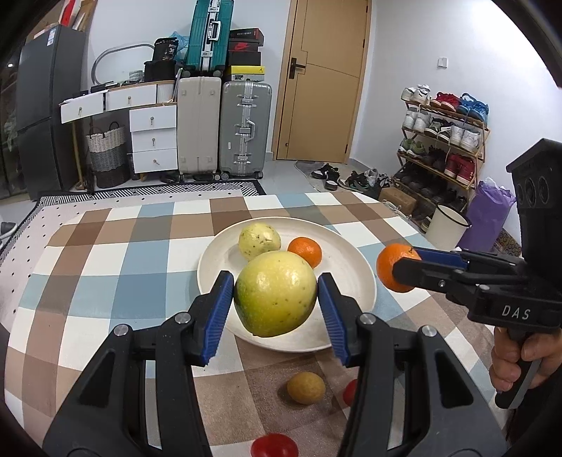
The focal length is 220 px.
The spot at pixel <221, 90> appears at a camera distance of 1442mm.
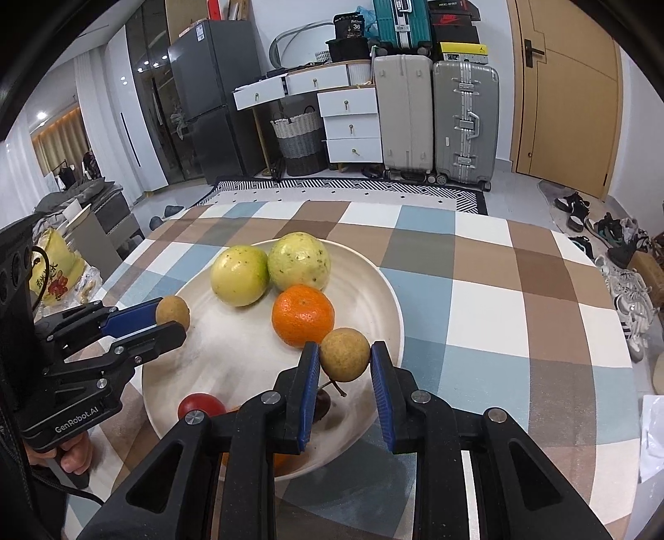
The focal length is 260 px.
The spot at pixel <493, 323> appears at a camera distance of 175mm.
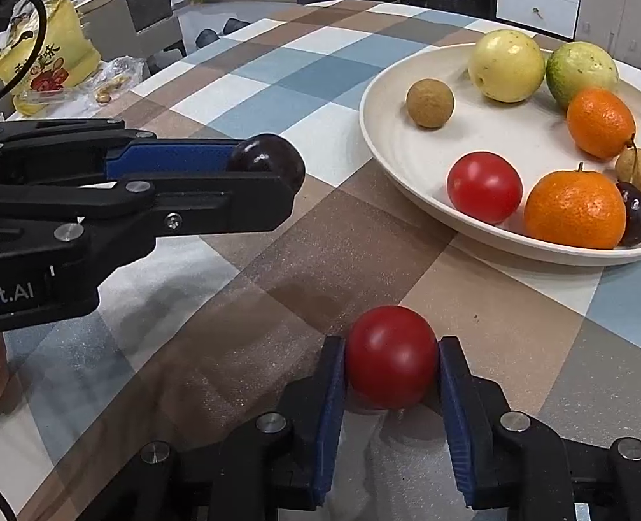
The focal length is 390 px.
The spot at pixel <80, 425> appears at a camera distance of 146mm.
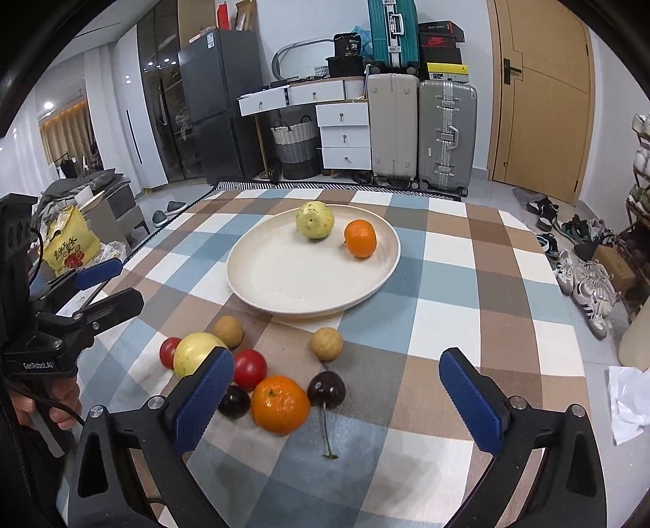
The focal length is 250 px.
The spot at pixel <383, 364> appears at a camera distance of 203mm.
